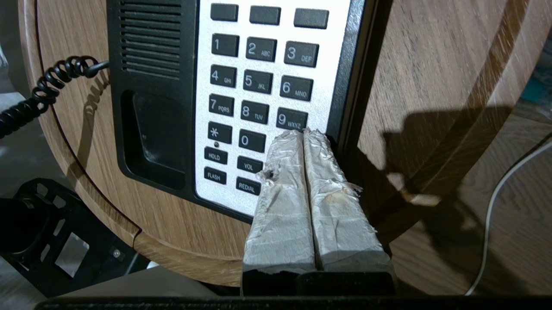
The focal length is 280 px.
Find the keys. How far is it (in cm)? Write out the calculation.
Pixel: (254, 81)
Edges: (243, 79), (272, 83)
Size in the image = √((272 - 243)² + (83 - 79)²) = 29 px
Real size ≈ 1.5 cm
Depth = focal length × real size / size in the image = 280 × 1.5 / 29 = 14.5 cm
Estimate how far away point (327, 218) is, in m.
0.083
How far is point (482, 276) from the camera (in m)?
0.662
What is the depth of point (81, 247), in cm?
45.1
